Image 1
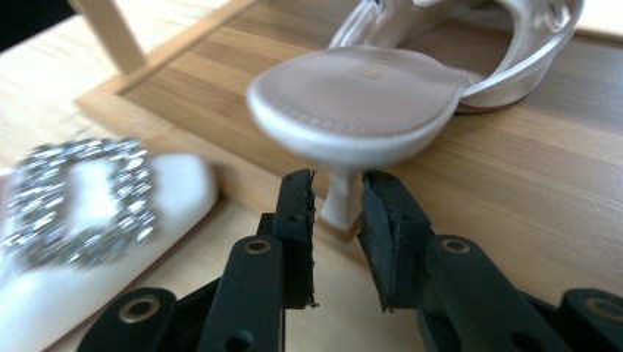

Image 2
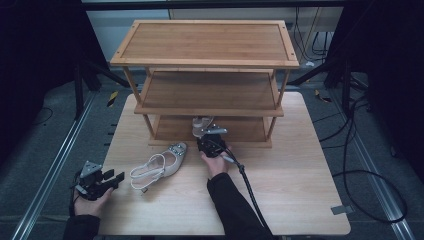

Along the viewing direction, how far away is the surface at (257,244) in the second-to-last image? 7.2cm
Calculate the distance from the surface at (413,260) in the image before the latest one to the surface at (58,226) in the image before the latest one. 11.4cm
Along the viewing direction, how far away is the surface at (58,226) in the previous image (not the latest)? 10.7cm
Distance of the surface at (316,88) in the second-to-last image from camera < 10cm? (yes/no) yes
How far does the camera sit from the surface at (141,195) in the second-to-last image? 12.0cm
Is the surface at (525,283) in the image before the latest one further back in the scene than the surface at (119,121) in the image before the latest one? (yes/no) no
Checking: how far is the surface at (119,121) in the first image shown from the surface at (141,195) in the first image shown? 9.7cm
